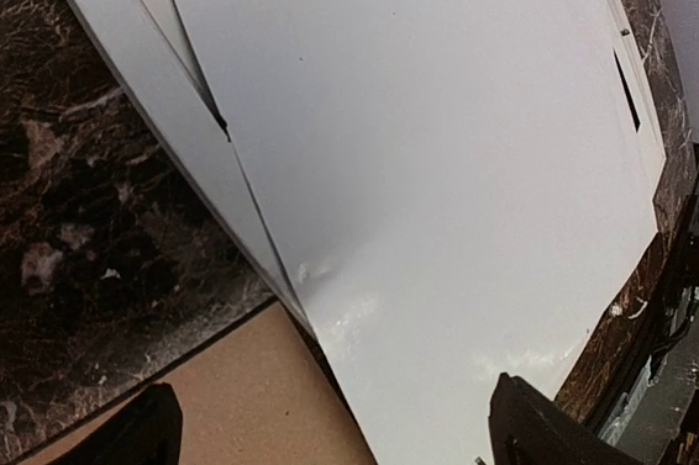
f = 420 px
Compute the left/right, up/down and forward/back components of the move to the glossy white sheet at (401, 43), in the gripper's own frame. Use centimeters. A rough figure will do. right: 3cm; up: 7cm; forward: 11cm
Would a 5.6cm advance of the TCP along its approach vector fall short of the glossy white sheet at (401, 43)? yep
